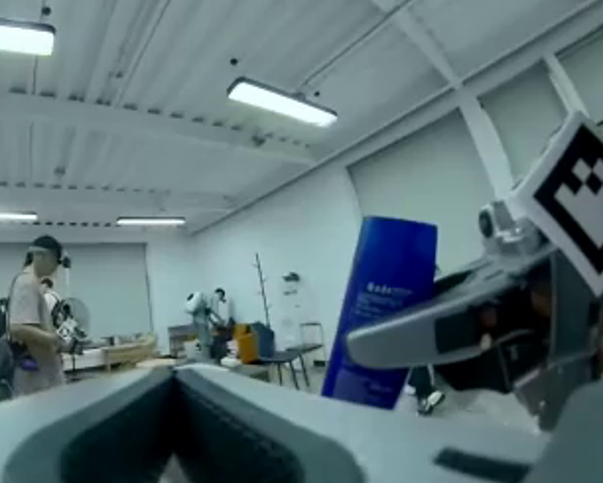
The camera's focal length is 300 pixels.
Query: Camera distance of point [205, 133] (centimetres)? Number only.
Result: 273.5
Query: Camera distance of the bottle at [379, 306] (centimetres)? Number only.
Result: 20.2
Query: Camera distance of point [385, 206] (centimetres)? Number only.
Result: 392.6
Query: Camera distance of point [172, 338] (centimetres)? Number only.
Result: 480.3
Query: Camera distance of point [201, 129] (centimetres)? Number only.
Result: 270.9
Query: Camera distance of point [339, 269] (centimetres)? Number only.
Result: 418.9
